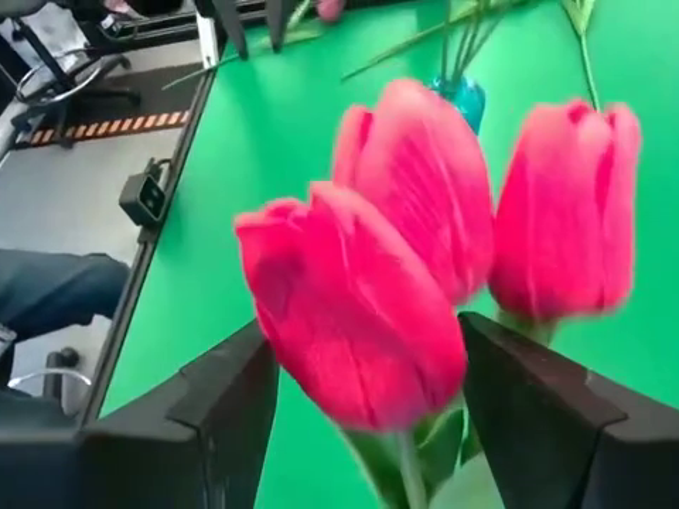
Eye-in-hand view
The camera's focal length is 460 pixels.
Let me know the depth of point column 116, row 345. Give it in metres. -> About 0.463 m.
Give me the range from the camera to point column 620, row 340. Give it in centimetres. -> About 37.5 cm.
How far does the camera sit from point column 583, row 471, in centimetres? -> About 6.5 cm.
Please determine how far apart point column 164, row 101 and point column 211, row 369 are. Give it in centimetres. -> About 249.1 cm.
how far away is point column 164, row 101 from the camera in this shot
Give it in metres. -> About 2.272 m.
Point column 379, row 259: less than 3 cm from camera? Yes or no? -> No.
